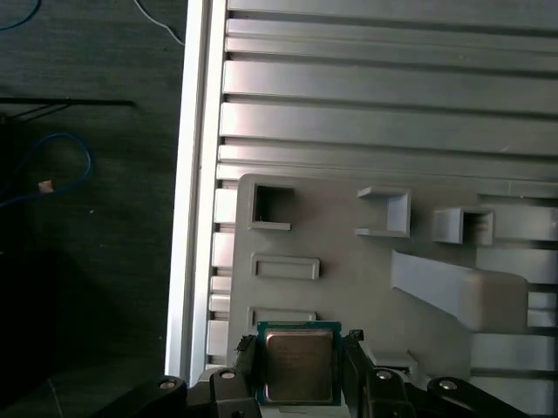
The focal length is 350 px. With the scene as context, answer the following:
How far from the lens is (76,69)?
3.912 feet

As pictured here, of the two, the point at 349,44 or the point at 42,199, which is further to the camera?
the point at 42,199

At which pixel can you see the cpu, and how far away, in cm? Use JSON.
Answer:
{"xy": [297, 366], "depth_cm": 14.9}

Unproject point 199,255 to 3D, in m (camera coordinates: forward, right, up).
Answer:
(0.316, -0.072, -0.038)

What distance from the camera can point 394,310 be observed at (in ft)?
1.009

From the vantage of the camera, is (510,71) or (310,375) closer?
(310,375)

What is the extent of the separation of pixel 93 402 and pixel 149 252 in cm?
55.2

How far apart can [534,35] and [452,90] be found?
94 millimetres

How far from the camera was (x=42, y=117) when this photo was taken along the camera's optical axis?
1.186m

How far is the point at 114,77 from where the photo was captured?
3.896ft

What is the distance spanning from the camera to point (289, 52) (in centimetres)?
32.2

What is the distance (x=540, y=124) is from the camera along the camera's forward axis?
32.0 cm

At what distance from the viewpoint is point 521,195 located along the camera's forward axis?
31.8cm

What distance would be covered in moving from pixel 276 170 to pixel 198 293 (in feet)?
0.437

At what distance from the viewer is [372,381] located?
10.6 cm

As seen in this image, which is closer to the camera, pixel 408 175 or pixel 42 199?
pixel 408 175

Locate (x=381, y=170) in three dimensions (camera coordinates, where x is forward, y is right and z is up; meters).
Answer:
(0.319, 0.096, 0.040)

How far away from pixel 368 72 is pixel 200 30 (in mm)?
161

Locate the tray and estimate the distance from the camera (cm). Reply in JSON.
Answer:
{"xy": [349, 260], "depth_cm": 30.8}
